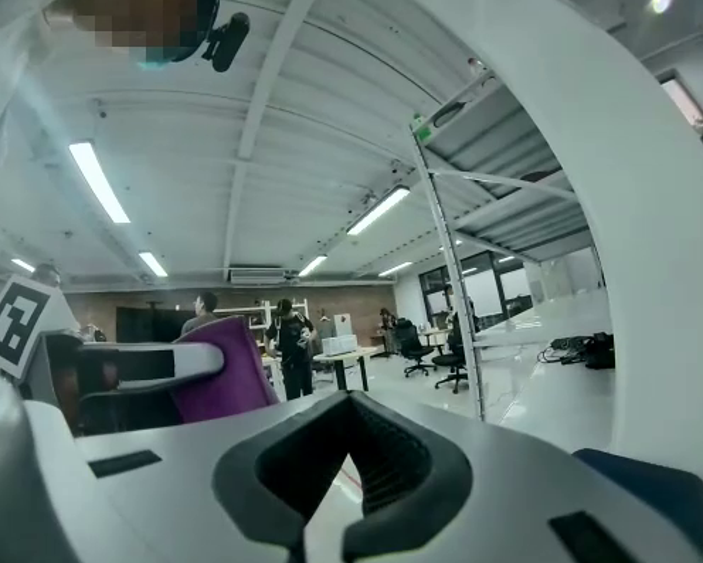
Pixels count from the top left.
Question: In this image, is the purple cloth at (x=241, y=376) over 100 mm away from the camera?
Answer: yes

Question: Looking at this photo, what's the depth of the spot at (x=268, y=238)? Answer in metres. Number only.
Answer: 3.718

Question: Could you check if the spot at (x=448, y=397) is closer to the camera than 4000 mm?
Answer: yes

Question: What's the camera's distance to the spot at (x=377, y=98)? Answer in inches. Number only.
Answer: 59.4

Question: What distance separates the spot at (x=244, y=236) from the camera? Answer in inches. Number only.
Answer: 136.0

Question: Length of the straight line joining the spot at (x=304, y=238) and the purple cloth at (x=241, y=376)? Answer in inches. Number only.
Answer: 156.2

